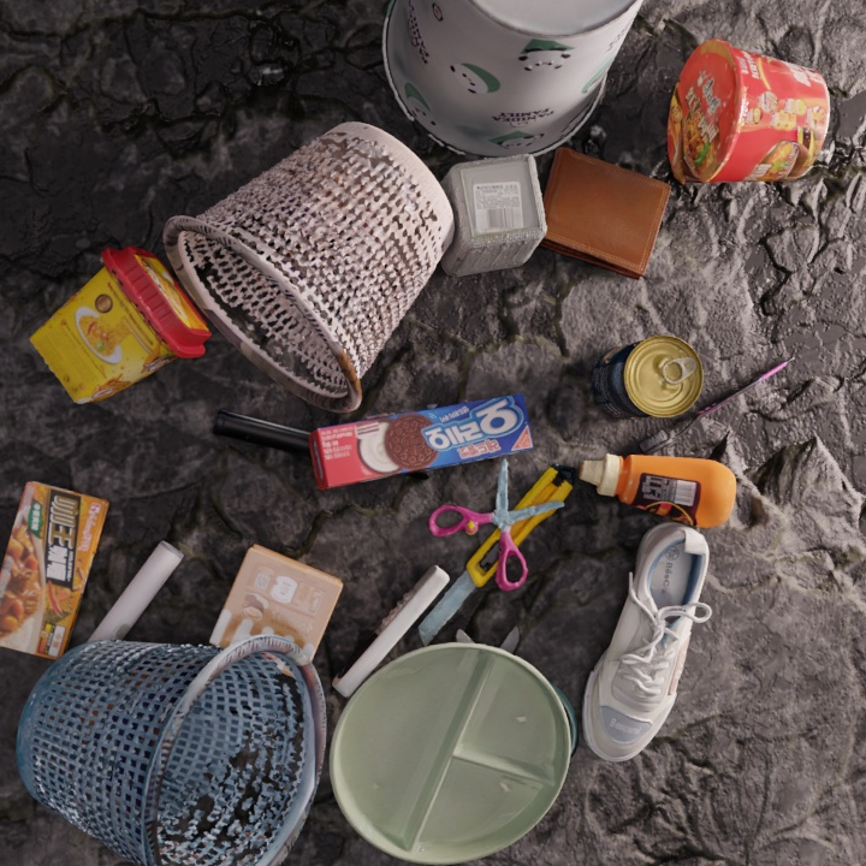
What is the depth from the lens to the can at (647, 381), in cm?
105.7
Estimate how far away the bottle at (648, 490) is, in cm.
108.3
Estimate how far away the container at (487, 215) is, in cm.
104.2
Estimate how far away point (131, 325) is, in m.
0.950
